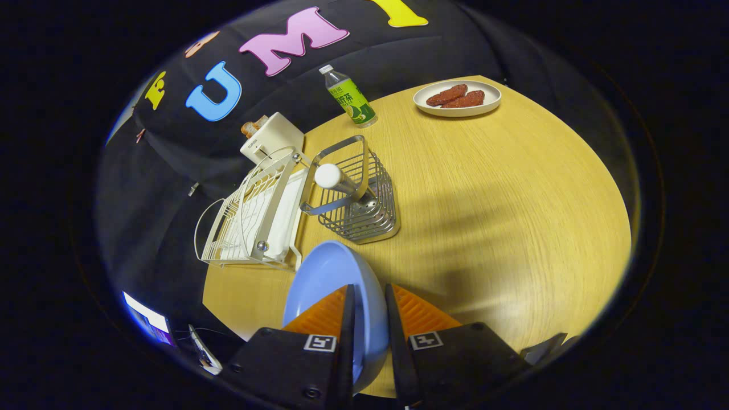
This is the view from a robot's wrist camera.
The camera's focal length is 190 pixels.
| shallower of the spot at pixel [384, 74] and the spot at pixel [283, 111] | the spot at pixel [384, 74] |
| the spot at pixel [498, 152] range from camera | 20.9 cm |
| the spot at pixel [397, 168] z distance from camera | 28.8 cm |
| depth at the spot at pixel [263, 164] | 45.1 cm |
